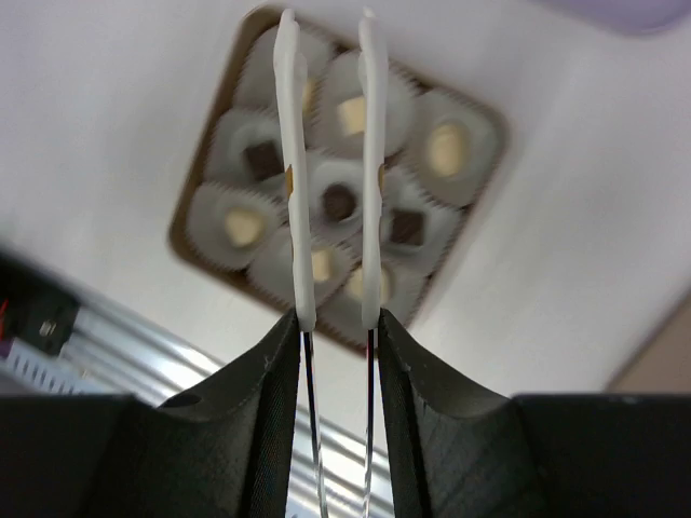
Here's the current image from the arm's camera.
[request] Lateral offset direction of the chocolate located at 262,157 relative to the TCP: left or right?
[reply] left
[request] How far in the gripper's pointing direction does the chocolate located at 262,157 lie beyond the fingertips, in inches? Leave out the unit.
[reply] 7.4
[request] Operator question: is the purple tray located at 637,16 to the gripper's left in this view? Yes or no?
[reply] No
[request] How far is the purple tray located at 637,16 beyond where the jaws currently end, along the gripper axis, in inches? Leave out the unit.
[reply] 8.3
